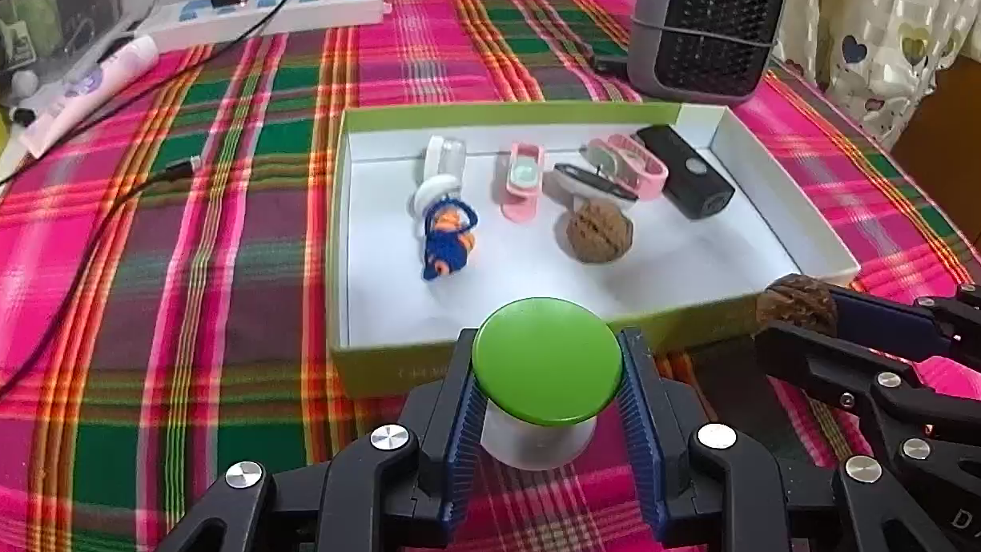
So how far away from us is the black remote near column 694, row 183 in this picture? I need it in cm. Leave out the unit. 26.2
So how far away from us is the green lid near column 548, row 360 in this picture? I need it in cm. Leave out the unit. 10.2
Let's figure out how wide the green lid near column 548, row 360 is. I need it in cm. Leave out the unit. 3.2
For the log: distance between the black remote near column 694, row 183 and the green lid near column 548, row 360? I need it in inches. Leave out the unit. 7.3
